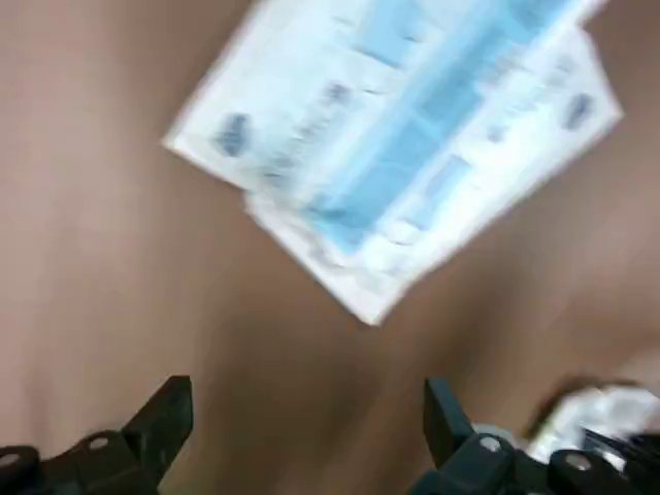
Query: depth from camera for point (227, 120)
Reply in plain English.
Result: Estimated at 24.2 centimeters.
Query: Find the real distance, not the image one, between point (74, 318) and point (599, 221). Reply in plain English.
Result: About 43.5 centimeters apart.
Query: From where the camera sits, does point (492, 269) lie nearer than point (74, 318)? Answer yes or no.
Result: No
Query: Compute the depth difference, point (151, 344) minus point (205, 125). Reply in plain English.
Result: It's 7.3 centimeters deeper.
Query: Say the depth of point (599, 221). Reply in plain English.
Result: 35.0 centimeters, roughly.
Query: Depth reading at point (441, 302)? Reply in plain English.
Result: The camera is 35.8 centimeters from point (441, 302).
